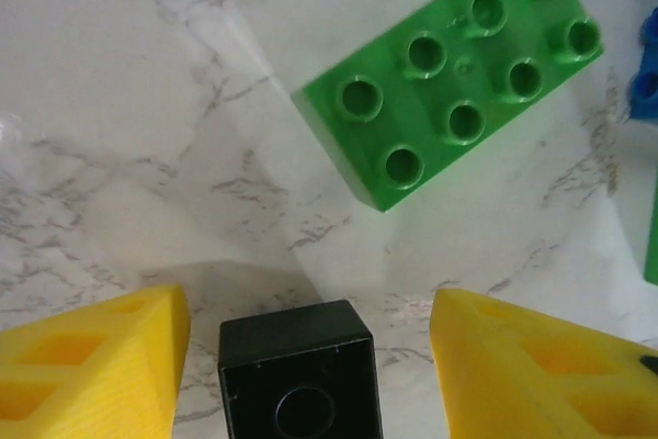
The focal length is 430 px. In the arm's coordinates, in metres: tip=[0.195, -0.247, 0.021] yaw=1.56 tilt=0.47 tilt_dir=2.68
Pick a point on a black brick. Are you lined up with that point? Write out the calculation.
Black brick: at (299, 379)
Going straight down, the gripper lands at: (309, 307)
Gap right in the image: about -0.004 m
Gap up in the image: about -0.010 m
Image right, in the arm's axes = (cos(yaw), sin(yaw)) = (cos(1.56), sin(1.56)) = (0.011, 1.000)
Image up, in the arm's axes = (-sin(yaw), cos(yaw)) = (-1.000, 0.011)
Move = gap right * image right + gap up * image up = -0.004 * (0.011, 1.000) + (-0.010) * (-1.000, 0.011) = (0.010, -0.004) m
Goal = tip + move = (0.195, -0.247) + (0.010, -0.004) = (0.205, -0.251) m
Distance to move = sqrt(0.010^2 + (-0.004)^2) = 0.011 m
Lined up (within 0.02 m)? 0.011 < 0.02, so yes
